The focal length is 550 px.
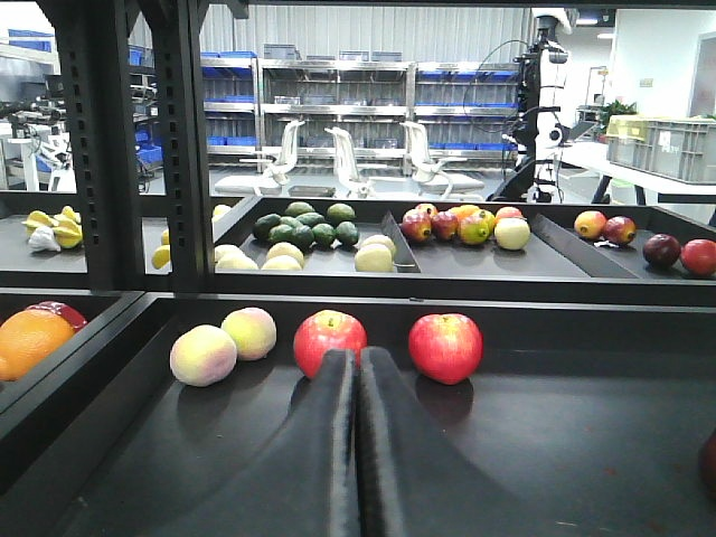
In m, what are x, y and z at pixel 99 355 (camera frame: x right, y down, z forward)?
(-0.300, 0.123, 0.657)

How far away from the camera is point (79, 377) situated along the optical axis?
0.613 m

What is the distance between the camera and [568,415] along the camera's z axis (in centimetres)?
66.3

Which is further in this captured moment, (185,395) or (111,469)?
(185,395)

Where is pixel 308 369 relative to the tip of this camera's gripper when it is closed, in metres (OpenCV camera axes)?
(-0.059, 0.120, 0.577)

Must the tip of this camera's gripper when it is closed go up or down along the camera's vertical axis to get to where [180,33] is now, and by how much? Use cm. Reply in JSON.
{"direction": "up", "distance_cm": 32.8}

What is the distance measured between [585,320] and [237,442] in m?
0.525

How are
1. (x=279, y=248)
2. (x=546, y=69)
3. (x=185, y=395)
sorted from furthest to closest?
(x=546, y=69) > (x=279, y=248) > (x=185, y=395)

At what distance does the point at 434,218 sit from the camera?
142.9 cm

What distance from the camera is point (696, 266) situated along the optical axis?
45.83 inches

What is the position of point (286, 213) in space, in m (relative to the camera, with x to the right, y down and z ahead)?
(-0.187, -0.103, 1.519)

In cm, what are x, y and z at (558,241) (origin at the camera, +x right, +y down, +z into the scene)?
(50.5, -2.4, 138.0)

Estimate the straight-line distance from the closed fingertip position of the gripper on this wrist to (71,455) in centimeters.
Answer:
51.5

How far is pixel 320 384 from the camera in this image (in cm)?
9.9

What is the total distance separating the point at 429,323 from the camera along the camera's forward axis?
730 mm

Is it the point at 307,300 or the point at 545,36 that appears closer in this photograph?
the point at 307,300

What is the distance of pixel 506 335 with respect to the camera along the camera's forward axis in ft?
2.725

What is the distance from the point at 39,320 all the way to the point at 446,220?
95.8 centimetres

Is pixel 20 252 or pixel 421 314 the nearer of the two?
pixel 421 314

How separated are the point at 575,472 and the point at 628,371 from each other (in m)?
0.266

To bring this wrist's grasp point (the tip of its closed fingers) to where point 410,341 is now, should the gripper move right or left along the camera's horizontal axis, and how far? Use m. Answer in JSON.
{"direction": "right", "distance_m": 0.074}

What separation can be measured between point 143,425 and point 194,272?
10.97 inches

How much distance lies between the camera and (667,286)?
915 millimetres

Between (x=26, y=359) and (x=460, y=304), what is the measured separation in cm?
57.3

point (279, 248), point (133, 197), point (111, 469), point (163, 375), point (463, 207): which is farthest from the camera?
point (463, 207)

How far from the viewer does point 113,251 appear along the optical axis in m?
0.860

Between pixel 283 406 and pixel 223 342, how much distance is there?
4.41 inches
